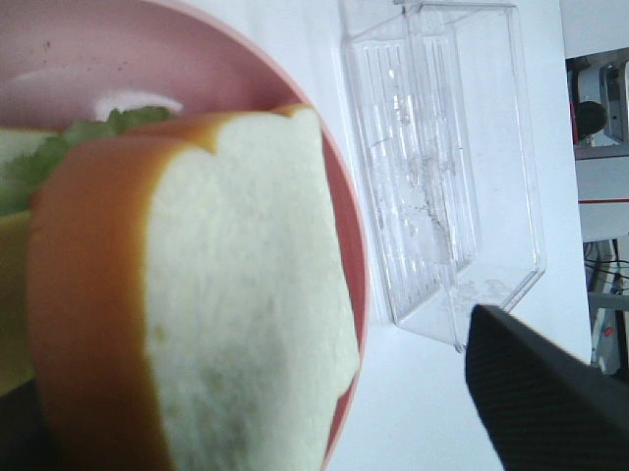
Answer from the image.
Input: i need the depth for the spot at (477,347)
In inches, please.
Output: Estimated at 4.5 in.
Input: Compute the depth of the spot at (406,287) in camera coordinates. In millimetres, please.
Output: It's about 306 mm away.
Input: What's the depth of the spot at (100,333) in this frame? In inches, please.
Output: 2.6 in, roughly.
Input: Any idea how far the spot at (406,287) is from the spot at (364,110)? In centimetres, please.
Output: About 11.4 cm.
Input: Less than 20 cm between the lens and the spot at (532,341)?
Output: Yes.
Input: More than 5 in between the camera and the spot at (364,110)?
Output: Yes.
